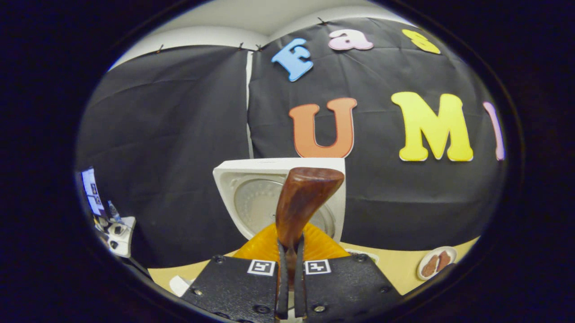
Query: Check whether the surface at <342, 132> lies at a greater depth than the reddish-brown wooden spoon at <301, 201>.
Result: Yes
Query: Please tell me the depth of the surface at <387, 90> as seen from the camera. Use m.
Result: About 0.374 meters
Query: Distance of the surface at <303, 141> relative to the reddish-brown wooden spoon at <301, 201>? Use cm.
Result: About 56.2 centimeters
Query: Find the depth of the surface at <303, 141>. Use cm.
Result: About 62.2 centimeters
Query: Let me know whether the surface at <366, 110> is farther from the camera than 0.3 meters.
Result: Yes
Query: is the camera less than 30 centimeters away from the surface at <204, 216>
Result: No
